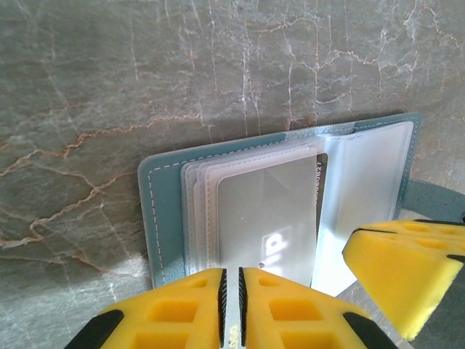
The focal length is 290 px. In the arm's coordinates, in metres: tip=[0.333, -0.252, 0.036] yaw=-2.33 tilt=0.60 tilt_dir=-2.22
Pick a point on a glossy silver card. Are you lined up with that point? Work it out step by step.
Glossy silver card: pixel (265, 217)
Going straight down, the gripper lands at: (212, 259)
Offset right in the image ≈ 0.025 m
Offset up in the image ≈ 0.010 m
Image right, in the arm's axes = (cos(yaw), sin(yaw)) = (cos(-2.33), sin(-2.33)) = (-0.688, -0.725)
Image up, in the arm's axes = (-sin(yaw), cos(yaw)) = (0.725, -0.688)
Move = offset right × image right + offset up × image up = 0.025 × (-0.688, -0.725) + 0.010 × (0.725, -0.688) = (-0.010, -0.025) m
Goal = tip + move = (0.333, -0.252) + (-0.010, -0.025) = (0.323, -0.277) m
Distance to move = √((-0.010)² + (-0.025)²) = 0.027 m
Lined up (within 0.02 m)? 0.027 ≥ 0.02, so no
